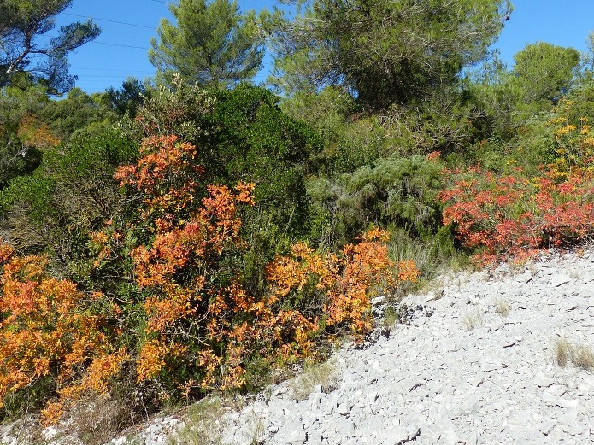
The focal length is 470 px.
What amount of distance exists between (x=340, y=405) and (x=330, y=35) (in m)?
7.54

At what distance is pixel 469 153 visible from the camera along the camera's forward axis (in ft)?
28.8

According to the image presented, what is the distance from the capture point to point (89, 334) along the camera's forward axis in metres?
4.10

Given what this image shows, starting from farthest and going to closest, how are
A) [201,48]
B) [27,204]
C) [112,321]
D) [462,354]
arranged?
[201,48]
[27,204]
[112,321]
[462,354]

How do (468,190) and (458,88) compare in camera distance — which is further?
(458,88)

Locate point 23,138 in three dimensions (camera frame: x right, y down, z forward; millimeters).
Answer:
(-6716, -2066, 11393)

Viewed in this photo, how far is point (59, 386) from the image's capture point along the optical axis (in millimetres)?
4183

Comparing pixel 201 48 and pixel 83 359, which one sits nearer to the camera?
pixel 83 359

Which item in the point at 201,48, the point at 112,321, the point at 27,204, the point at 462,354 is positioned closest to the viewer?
the point at 462,354

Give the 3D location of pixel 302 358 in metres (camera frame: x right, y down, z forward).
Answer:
(0.04, 1.17, 4.09)

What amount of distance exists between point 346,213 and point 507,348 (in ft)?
10.3

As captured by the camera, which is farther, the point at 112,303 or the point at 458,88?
the point at 458,88

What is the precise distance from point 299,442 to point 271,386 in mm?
869

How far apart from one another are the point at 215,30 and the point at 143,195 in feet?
42.0

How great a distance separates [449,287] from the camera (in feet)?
16.3

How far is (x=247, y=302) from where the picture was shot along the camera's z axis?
13.8 feet

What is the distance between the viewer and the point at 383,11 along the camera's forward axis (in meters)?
8.49

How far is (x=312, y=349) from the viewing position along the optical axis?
418cm

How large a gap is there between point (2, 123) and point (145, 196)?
7.56 m

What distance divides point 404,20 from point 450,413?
24.7 ft

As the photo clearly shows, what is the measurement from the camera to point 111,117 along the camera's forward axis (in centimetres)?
1697

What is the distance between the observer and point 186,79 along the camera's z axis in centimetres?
1578

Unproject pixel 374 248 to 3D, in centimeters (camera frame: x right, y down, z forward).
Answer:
(76, 25, 459)
